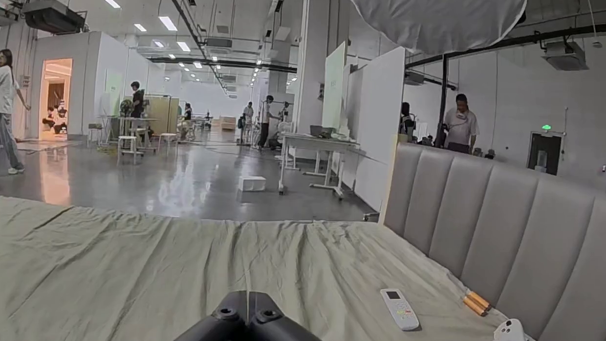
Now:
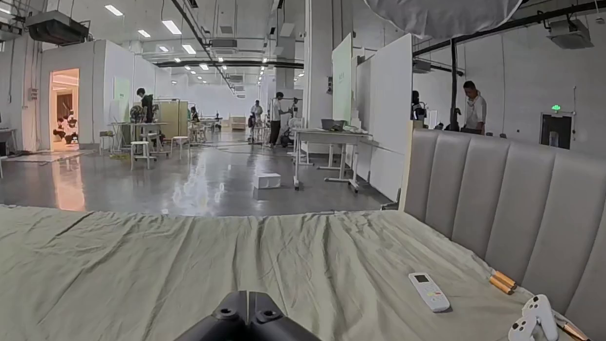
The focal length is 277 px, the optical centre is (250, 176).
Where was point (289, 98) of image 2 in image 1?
[280, 102]
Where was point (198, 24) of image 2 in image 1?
[194, 22]
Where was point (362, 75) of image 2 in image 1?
[354, 84]
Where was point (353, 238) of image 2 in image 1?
[328, 250]
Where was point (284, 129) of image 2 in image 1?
[273, 133]
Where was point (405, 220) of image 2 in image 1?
[383, 234]
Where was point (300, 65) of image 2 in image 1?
[293, 69]
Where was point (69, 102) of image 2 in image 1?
[61, 91]
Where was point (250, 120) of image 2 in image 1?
[240, 121]
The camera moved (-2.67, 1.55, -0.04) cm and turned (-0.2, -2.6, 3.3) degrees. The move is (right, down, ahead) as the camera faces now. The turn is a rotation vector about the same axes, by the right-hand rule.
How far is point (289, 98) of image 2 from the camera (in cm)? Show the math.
Same point in image 1: (280, 102)
Lens distortion: small
Corrected for the turn = (280, 102) rotated by (0.2, 2.6, -3.3) degrees = (288, 99)
Shift in x = 288 − 289 = -1 px, too small to triangulate
Depth ≈ 709.3 cm
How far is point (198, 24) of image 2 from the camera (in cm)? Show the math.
Same point in image 1: (194, 22)
Lens distortion: too large to triangulate
Depth ≈ 735.6 cm
